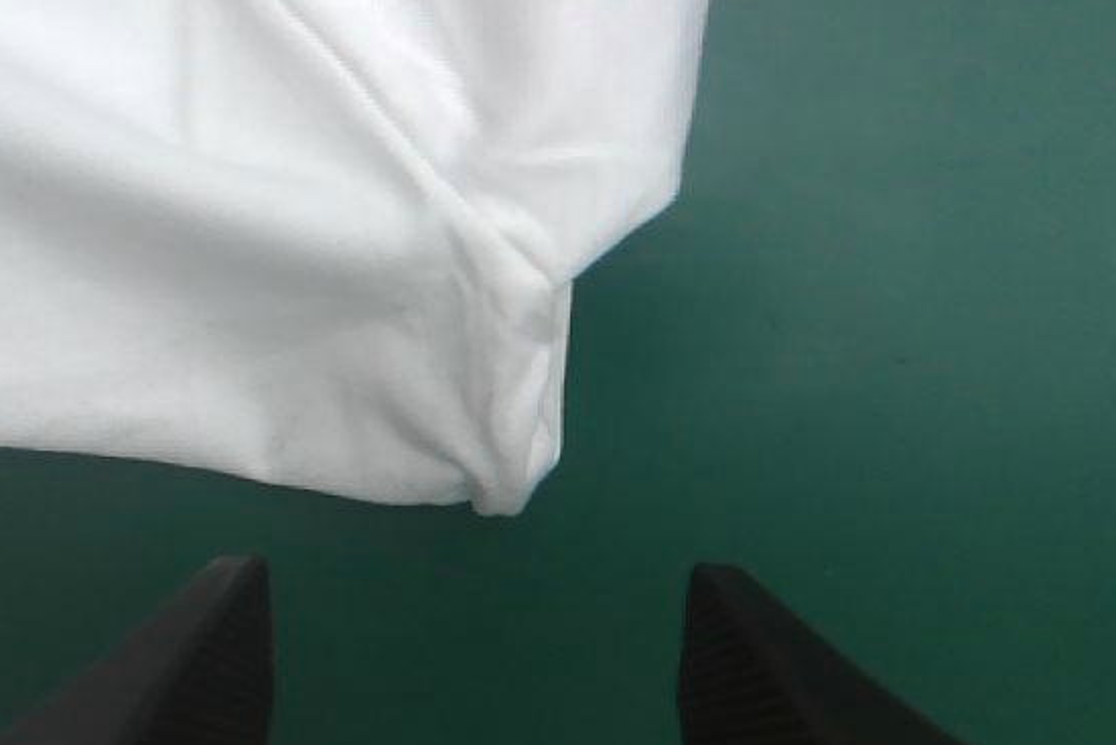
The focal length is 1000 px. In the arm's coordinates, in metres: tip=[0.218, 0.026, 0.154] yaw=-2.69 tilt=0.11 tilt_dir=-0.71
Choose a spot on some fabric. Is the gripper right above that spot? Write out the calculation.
Fabric: pixel (238, 201)
Going straight down, the gripper lands at: (489, 433)
Offset right in the picture ~ -0.047 m
Offset up in the picture ~ 0.044 m
Picture right, in the arm's axes = (cos(yaw), sin(yaw)) = (cos(-2.69), sin(-2.69)) = (-0.900, -0.436)
Picture up, in the arm's axes = (-sin(yaw), cos(yaw)) = (0.436, -0.900)
Move = offset right * picture right + offset up * picture up = -0.047 * (-0.900, -0.436) + 0.044 * (0.436, -0.900) = (0.061, -0.019) m
New position = tip + move = (0.218, 0.026) + (0.061, -0.019) = (0.279, 0.007) m
Distance to move = sqrt(0.061**2 + (-0.019)**2) = 0.064 m
Lined up (within 0.02 m)? 0.064 >= 0.02, so no
